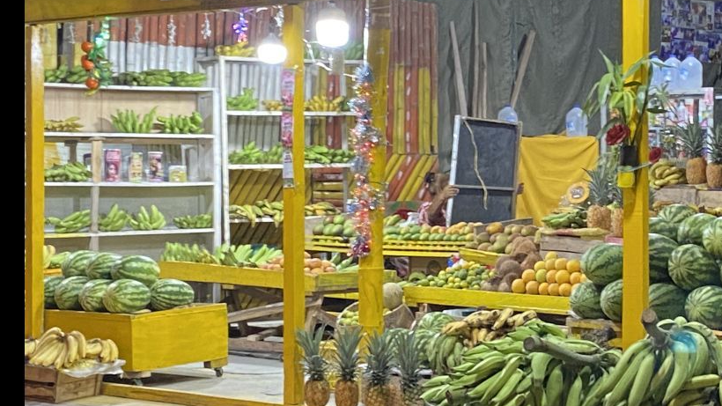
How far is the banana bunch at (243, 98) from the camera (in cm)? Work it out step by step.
Edges: (226, 100), (259, 100)
Physical size ≈ 37.4 cm
Size in pixels = 259 - 226 = 33 px
Focal length ≈ 1270 px
Depth = focal length × physical size / size in pixels = 1270 × 37.4 / 33 = 1439.3 cm
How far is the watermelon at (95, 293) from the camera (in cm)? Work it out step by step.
Edges: (96, 279), (96, 312)
Physical size ≈ 26.3 cm
Size in pixels = 312 - 279 = 33 px
Depth = focal length × physical size / size in pixels = 1270 × 26.3 / 33 = 1012.2 cm
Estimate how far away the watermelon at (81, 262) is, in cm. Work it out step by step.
Edges: (62, 275), (97, 253)
Physical size ≈ 34.3 cm
Size in pixels = √((97 - 62)² + (275 - 253)²) = 41 px
Depth = focal length × physical size / size in pixels = 1270 × 34.3 / 41 = 1062.5 cm
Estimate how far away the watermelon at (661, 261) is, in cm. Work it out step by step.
Edges: (663, 235), (663, 282)
Physical size ≈ 30.3 cm
Size in pixels = 282 - 235 = 47 px
Depth = focal length × physical size / size in pixels = 1270 × 30.3 / 47 = 818.7 cm
